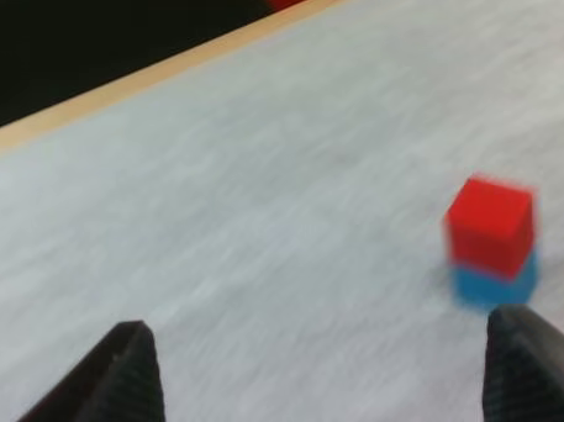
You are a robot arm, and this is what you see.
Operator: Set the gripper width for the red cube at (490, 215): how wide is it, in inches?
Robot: ~2.0 in
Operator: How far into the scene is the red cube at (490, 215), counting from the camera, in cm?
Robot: ~41.4 cm
